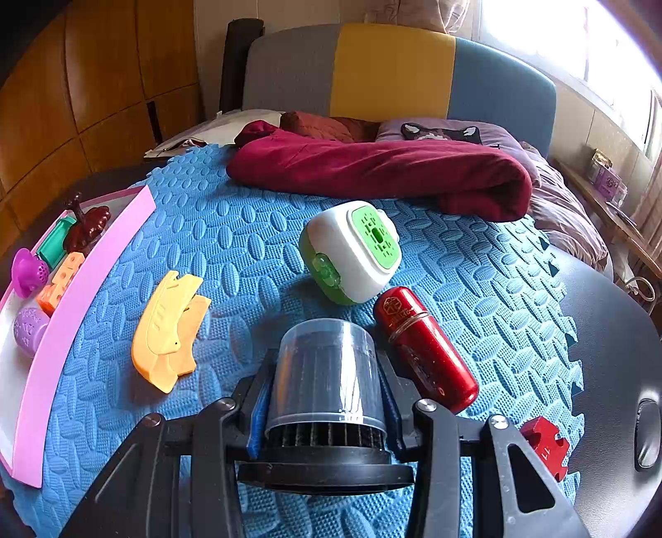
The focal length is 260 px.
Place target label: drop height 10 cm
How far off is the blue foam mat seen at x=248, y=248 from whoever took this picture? Approximately 183 mm
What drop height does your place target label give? 10 cm
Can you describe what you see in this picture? My black gripper is holding a clear-topped object with a black base above a textured mat where a white and green device, a shiny red cylinder and some orange-yellow pieces lie, with a pink-edged tray of small items on the left and a bed behind.
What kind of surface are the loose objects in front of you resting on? A blue textured foam mat
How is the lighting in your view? Bright daylight from a window
